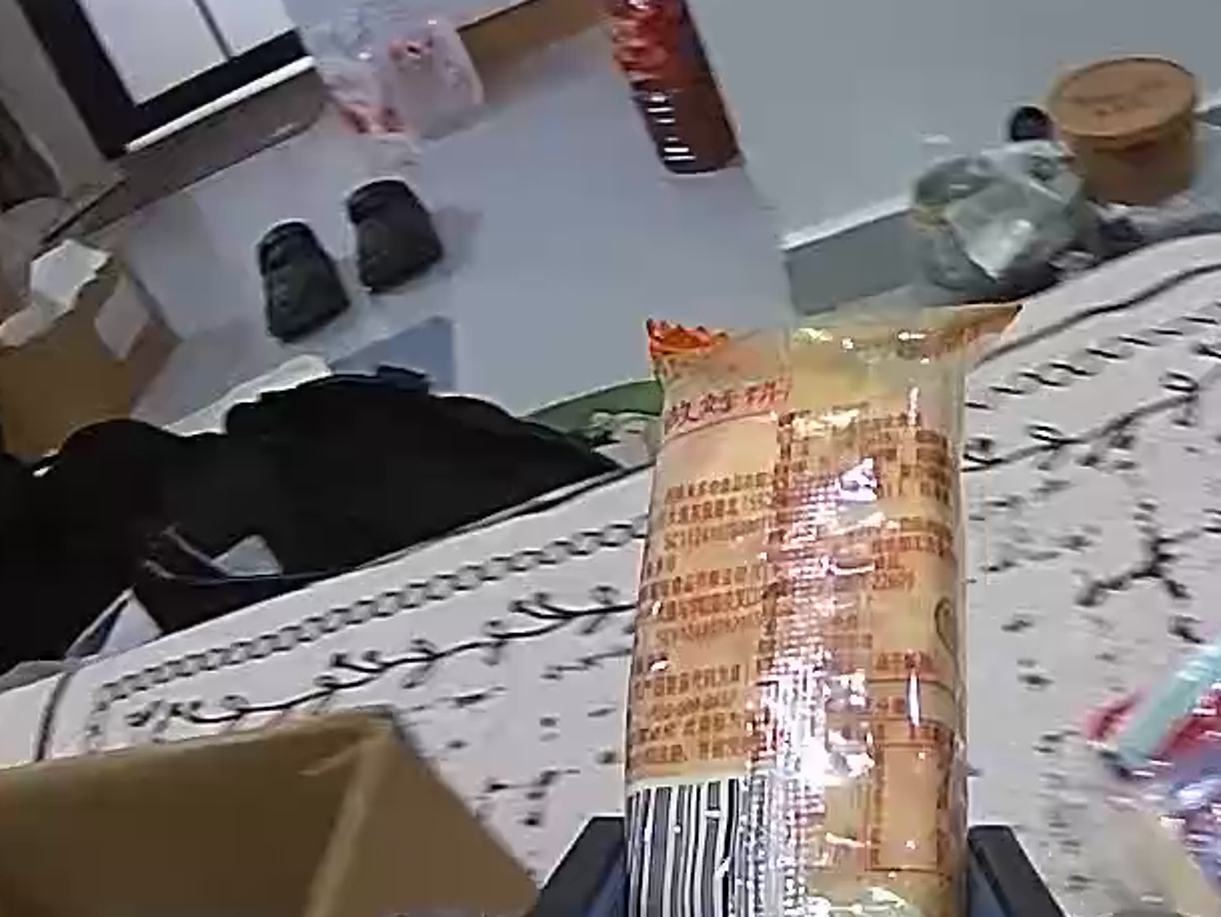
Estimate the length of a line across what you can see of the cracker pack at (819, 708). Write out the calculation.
Real span ≈ 3.1 cm
Opposite edges: (626, 696), (964, 717)
Span in the image = √((964 - 626)² + (717 - 696)²) = 339 px
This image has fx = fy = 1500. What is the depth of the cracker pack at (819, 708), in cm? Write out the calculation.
Distance = focal length · real span / span in the image = 1500 · 3.1 / 339 = 13.7 cm
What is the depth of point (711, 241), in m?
1.67
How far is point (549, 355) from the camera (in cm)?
160.4
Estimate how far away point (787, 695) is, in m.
0.13
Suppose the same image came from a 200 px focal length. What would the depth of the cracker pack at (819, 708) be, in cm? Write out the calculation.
Distance = focal length · real span / span in the image = 200 · 3.1 / 339 = 1.8 cm
